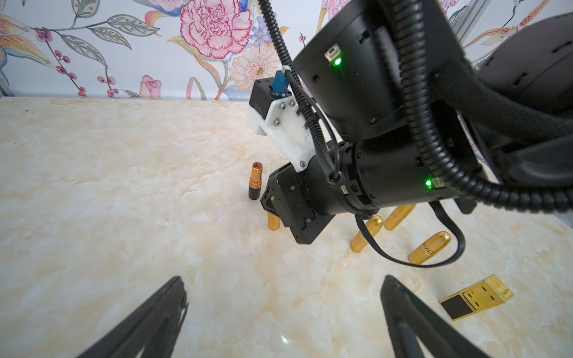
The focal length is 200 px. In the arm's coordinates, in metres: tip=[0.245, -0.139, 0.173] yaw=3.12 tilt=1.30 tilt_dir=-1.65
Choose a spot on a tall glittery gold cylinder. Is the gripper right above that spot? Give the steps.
Tall glittery gold cylinder: pixel (359, 242)
Spot straight below the gripper: (253, 351)
Error right in the picture ~ 0.139 m
Error up in the picture ~ 0.116 m
Picture right, in the arm's axes = (cos(yaw), sin(yaw)) = (cos(3.12), sin(3.12)) = (-1.000, 0.022)
Picture up, in the arm's axes = (-sin(yaw), cos(yaw)) = (-0.022, -1.000)
Move = error right * picture right + error up * picture up = 0.139 * (-1.000, 0.022) + 0.116 * (-0.022, -1.000) = (-0.142, -0.113) m
Goal = tip + move = (0.245, -0.139) + (-0.142, -0.113) = (0.103, -0.252) m
Length of the move = sqrt((-0.142)**2 + (-0.113)**2) = 0.181 m
Lined up (within 0.02 m)? 0.181 >= 0.02, so no
